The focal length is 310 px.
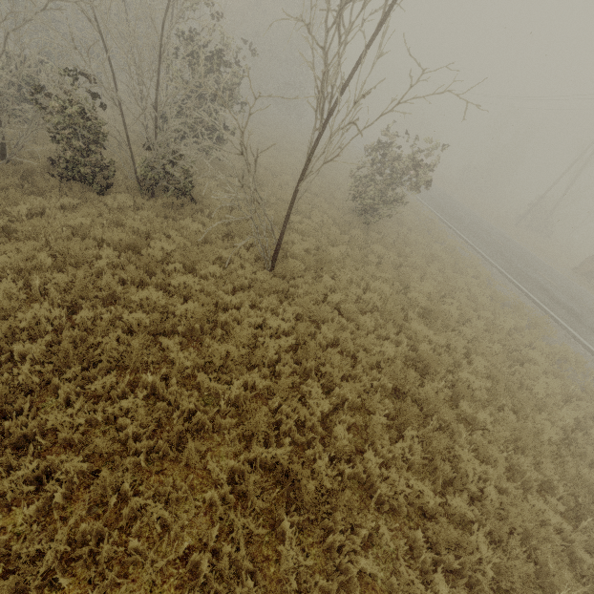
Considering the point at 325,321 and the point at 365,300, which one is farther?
the point at 365,300

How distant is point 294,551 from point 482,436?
4861 millimetres

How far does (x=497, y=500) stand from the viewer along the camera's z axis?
219 inches

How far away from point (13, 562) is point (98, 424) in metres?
1.71

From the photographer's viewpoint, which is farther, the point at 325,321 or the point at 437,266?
the point at 437,266

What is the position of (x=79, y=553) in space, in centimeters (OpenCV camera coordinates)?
(-252, 297, 354)

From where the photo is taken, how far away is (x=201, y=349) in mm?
6425

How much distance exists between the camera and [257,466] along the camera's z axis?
502 cm

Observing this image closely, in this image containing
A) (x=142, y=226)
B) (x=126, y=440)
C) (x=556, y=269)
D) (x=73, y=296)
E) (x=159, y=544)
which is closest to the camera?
(x=159, y=544)

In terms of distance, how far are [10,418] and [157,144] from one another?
8739 mm

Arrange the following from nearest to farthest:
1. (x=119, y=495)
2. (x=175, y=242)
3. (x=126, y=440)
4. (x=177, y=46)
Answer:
(x=119, y=495) < (x=126, y=440) < (x=175, y=242) < (x=177, y=46)

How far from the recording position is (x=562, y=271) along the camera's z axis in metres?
21.8

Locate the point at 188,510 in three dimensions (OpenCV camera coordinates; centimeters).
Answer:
(-154, 303, 434)

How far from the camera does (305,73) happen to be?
107 feet

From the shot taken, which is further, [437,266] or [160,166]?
[437,266]

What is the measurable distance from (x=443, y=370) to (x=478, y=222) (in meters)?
22.7

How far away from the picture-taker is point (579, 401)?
8.78 m

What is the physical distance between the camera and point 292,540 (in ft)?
13.9

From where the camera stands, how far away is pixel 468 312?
36.1 feet

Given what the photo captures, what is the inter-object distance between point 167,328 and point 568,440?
412 inches

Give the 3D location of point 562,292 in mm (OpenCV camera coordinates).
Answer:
(14821, -238, 17096)
